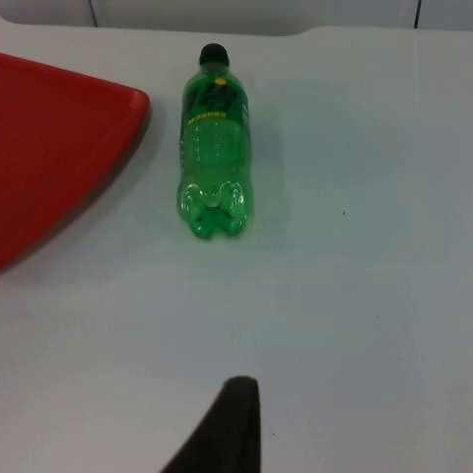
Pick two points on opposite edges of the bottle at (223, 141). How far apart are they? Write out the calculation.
True size ≈ 6.0 cm
Opposite edges: (180, 141), (249, 141)
Apparent size = 249 − 180 = 69 px
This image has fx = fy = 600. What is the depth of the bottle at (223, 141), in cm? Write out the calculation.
Depth = focal length × true size ÷ apparent size = 600 × 6.0 ÷ 69 = 52.2 cm
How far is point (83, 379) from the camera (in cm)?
42.8
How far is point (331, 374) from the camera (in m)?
0.429
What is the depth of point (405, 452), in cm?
39.2
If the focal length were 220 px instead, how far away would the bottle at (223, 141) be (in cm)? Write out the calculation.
Depth = focal length × true size ÷ apparent size = 220 × 6.0 ÷ 69 = 19.1 cm
